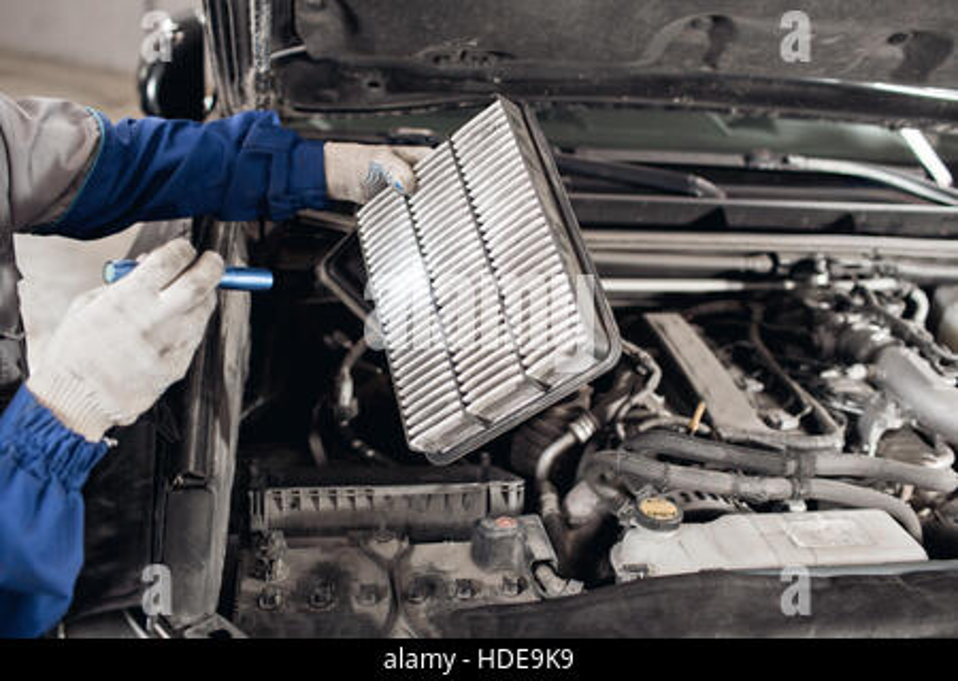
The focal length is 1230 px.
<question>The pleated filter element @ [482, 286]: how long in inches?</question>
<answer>About 11.4 in</answer>
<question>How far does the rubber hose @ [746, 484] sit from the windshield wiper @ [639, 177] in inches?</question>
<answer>About 19.0 in</answer>
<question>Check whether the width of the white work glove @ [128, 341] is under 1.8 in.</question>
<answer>No</answer>
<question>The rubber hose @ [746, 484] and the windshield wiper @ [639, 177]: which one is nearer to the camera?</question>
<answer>The rubber hose</answer>
